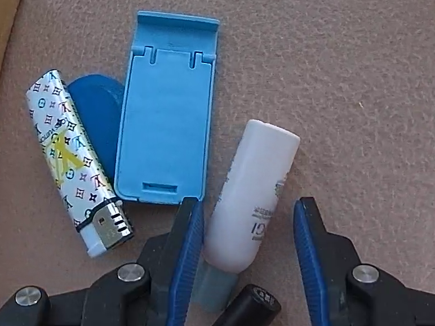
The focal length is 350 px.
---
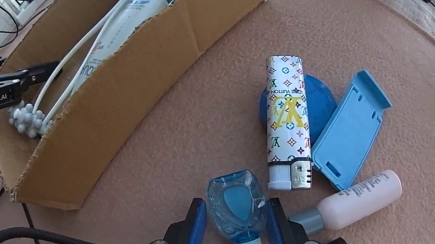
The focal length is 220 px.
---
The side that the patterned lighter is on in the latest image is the right.
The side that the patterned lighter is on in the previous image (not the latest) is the left.
